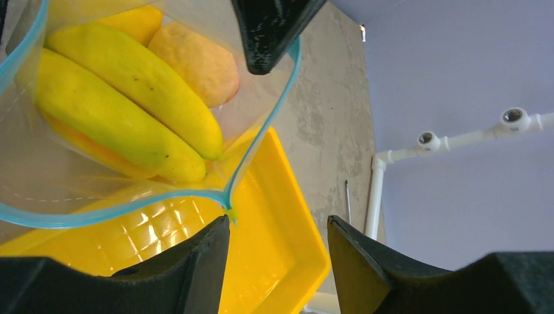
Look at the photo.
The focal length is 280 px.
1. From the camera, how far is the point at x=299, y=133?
0.54 m
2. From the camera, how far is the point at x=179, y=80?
0.21 m
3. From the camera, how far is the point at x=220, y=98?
0.25 m
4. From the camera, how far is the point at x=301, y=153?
0.53 m
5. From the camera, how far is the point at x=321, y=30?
0.66 m
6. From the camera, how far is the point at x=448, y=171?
0.64 m
